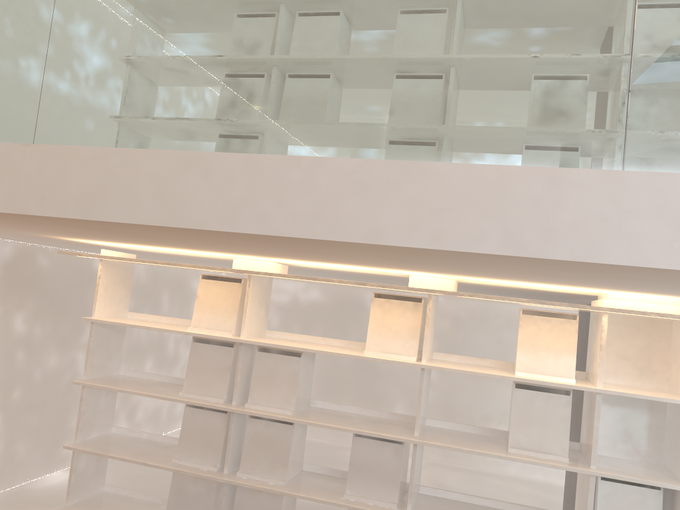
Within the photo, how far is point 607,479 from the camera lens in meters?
2.67

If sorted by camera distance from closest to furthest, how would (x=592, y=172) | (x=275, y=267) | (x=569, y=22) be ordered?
(x=592, y=172), (x=569, y=22), (x=275, y=267)

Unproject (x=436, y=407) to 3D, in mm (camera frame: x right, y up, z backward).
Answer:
(1088, -1717, -6634)

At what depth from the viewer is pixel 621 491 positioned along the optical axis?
2453mm

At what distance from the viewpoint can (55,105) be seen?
196cm

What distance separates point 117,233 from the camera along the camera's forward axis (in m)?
2.19

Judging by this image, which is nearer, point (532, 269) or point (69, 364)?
point (532, 269)

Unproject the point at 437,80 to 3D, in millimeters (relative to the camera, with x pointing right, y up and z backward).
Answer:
(269, 483, -1627)

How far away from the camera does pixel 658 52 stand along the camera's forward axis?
4.87 feet

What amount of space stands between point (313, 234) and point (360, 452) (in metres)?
1.54

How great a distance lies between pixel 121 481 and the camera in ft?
15.7

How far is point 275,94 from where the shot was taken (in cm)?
175

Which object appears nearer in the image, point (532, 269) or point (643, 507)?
point (532, 269)

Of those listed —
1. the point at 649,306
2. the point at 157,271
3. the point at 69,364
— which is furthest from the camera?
the point at 157,271

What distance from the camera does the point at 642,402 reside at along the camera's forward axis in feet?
8.73

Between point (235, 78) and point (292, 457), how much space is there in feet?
6.13

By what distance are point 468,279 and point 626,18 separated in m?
1.33

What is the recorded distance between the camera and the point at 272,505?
2.83 m

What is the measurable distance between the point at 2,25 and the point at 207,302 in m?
1.51

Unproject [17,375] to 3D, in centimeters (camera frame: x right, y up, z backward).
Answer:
(-239, -89, -436)

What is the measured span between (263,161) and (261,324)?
1.63 m

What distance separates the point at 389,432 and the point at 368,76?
5.39 feet

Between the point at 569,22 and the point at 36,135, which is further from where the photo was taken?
the point at 36,135
